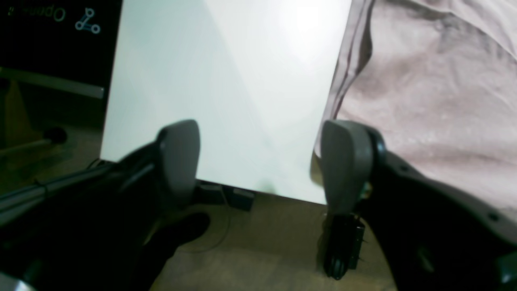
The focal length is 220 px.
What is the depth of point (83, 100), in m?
0.921
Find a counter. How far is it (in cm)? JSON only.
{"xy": [242, 80], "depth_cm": 18.5}
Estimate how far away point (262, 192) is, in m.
0.194
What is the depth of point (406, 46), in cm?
18.5
